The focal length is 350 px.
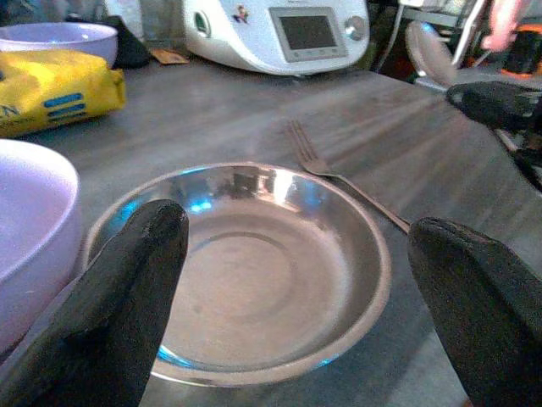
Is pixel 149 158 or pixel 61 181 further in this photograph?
pixel 149 158

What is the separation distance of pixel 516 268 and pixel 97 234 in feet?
0.57

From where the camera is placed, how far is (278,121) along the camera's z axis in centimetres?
39.3

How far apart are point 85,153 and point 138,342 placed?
11.31 inches

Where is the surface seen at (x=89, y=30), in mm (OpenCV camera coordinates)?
(-256, -239, 474)

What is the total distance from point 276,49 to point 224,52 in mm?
75

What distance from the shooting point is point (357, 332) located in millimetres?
142

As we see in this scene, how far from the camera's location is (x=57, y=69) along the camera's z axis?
31.1 cm

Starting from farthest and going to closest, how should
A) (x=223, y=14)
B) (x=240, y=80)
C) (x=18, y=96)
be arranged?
1. (x=240, y=80)
2. (x=223, y=14)
3. (x=18, y=96)

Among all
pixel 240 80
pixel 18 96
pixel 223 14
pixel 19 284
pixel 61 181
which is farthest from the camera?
pixel 240 80

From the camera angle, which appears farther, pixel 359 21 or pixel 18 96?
pixel 359 21

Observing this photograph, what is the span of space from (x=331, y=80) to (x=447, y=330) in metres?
0.52

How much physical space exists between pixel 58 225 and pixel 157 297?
7.8 centimetres

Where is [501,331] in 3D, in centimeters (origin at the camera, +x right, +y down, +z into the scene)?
(4.3, 2.4, 6.3)

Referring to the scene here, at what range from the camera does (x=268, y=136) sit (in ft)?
1.18

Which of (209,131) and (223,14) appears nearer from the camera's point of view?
(209,131)

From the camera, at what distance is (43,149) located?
0.597 feet

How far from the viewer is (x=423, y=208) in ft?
0.89

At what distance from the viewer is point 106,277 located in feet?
0.21

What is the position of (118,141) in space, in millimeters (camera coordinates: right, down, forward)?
(-149, -59, 330)

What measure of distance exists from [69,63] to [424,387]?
0.38 metres

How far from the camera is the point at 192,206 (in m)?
0.23

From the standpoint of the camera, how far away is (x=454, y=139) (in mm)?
387
